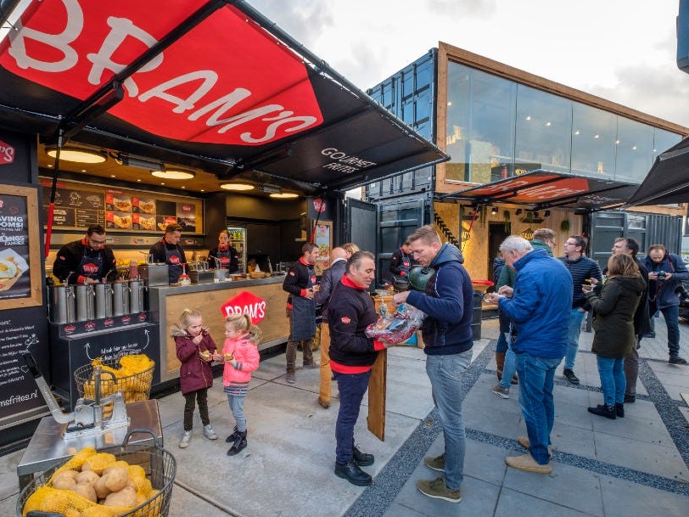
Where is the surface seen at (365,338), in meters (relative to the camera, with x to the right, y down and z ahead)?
(0.15, 0.63, 2.78)

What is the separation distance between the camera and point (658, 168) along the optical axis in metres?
4.40

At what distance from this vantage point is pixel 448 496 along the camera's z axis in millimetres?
2763

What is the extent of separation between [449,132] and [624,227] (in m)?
8.57

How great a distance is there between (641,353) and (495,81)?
8.11m

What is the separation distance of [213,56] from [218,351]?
4115 millimetres

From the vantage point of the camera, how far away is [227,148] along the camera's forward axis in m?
4.67

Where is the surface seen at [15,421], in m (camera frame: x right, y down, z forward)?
(-3.27, 1.62, 3.22)

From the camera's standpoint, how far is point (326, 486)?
113 inches

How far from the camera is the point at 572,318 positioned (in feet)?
17.5

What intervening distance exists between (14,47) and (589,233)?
15678 mm

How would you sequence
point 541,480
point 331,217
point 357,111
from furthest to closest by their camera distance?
point 331,217 > point 357,111 > point 541,480

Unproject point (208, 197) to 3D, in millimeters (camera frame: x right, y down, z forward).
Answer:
(-3743, -1658, 9434)

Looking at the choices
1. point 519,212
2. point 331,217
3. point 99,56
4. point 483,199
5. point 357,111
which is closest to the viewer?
point 99,56

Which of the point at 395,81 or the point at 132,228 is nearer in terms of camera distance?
the point at 132,228

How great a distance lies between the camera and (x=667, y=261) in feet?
21.4

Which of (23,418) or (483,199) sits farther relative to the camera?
(483,199)

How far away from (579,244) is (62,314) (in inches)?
256

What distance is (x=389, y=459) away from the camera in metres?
3.27

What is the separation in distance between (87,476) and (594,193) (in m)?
10.9

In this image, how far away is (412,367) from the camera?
19.4 ft

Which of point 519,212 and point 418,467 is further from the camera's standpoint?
point 519,212

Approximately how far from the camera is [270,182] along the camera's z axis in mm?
6192
